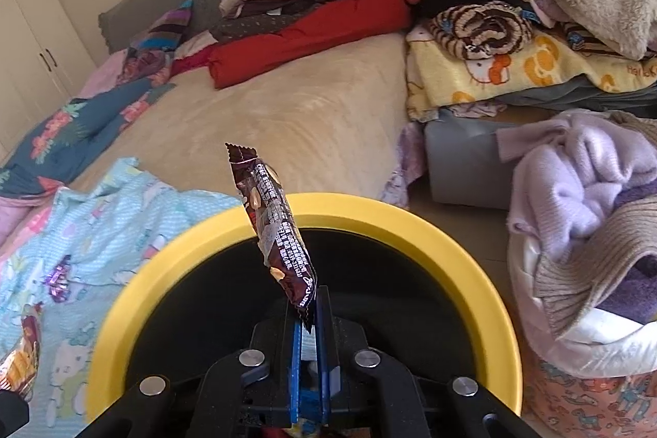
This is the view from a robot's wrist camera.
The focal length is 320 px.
<question>Along the camera's depth axis, is the dark brown candy-bar wrapper at x=283, y=247 closer or farther than the yellow bin at x=351, y=217?</question>
<answer>Closer</answer>
<question>Compared with 3.1 cm, is the dark brown candy-bar wrapper at x=283, y=247 narrower? (Y/N)</question>
<answer>Y</answer>
